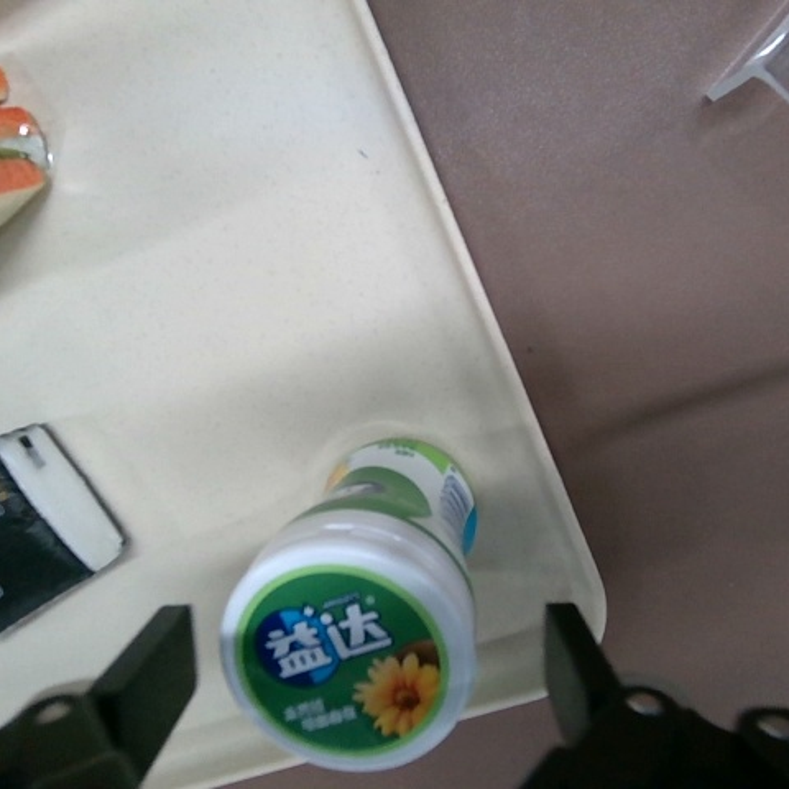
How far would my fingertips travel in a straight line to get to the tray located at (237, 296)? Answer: 10.9 centimetres away.
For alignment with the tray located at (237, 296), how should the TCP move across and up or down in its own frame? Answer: Shift 4.8 centimetres left and 7.8 centimetres up.
